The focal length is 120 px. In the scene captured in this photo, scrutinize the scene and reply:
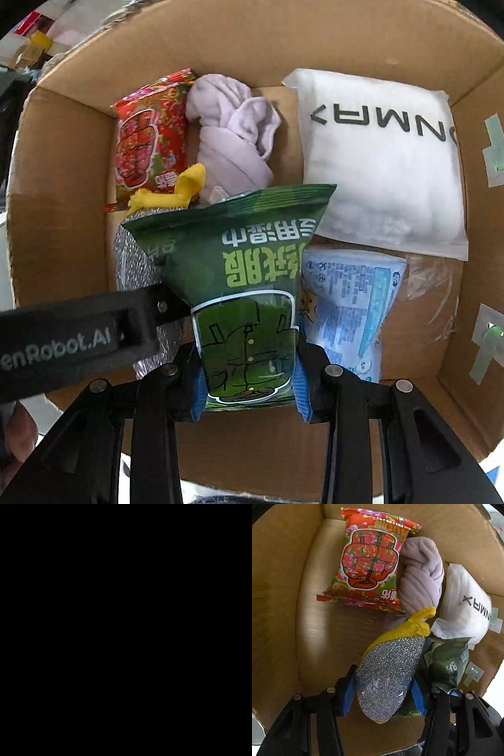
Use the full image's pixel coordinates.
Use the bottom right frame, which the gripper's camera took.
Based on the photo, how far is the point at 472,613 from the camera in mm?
122

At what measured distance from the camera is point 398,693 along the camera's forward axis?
9.4cm

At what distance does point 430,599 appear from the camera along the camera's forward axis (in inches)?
4.55

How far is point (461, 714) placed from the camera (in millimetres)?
50

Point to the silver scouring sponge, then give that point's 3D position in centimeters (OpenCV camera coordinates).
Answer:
[389, 674], at (0.9, 3.7, 9.3)

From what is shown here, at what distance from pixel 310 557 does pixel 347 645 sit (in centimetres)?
12.3

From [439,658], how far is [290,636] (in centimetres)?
15.2

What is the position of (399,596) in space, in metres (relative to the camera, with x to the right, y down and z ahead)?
(0.023, -0.035, 0.122)

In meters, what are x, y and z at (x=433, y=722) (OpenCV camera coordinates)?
(0.028, 0.048, 0.042)

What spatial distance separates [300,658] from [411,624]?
150mm

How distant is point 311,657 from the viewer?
0.14 metres

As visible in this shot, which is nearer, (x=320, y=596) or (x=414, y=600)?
(x=320, y=596)

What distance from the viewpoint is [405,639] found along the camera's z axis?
88 millimetres

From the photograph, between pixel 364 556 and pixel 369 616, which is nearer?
pixel 364 556

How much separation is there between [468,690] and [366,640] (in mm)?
249

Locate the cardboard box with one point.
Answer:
(275, 605)

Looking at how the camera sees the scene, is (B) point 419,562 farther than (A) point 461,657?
Yes

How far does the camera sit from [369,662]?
97mm

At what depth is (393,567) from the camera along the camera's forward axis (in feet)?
0.31
